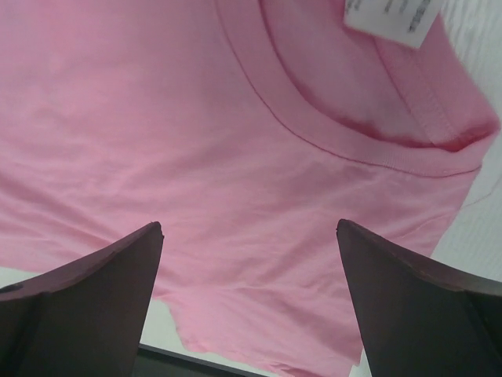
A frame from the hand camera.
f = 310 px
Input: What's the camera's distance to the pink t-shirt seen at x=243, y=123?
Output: Around 0.172 m.
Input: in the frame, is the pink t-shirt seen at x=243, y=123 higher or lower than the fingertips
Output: Higher.
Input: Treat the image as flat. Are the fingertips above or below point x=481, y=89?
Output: Below.
